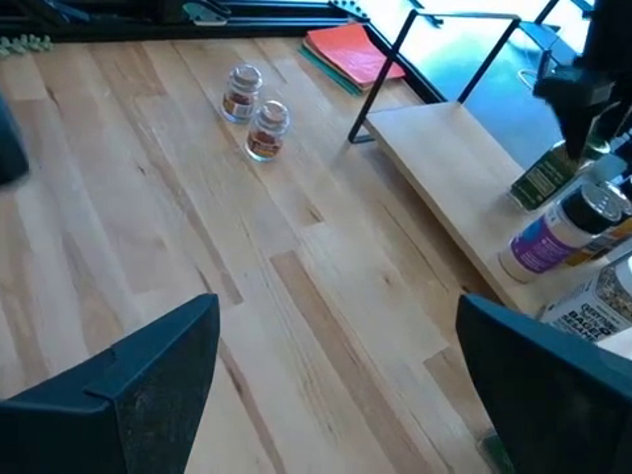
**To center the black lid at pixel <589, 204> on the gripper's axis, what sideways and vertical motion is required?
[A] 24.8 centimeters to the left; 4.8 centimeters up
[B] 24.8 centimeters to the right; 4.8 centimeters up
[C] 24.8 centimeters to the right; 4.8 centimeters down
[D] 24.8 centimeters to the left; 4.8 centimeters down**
[C]

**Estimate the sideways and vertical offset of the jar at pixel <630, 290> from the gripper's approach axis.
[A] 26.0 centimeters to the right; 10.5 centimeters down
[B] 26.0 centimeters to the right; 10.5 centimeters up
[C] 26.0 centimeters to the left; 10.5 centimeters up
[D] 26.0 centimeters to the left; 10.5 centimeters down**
[A]

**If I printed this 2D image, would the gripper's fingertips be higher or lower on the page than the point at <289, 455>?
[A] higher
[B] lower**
[A]

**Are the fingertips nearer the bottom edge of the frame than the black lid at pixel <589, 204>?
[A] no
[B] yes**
[B]

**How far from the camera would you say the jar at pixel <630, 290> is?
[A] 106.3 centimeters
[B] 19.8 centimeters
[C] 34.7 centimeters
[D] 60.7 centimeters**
[C]

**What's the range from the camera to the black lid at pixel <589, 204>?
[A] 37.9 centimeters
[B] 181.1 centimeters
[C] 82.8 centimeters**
[A]

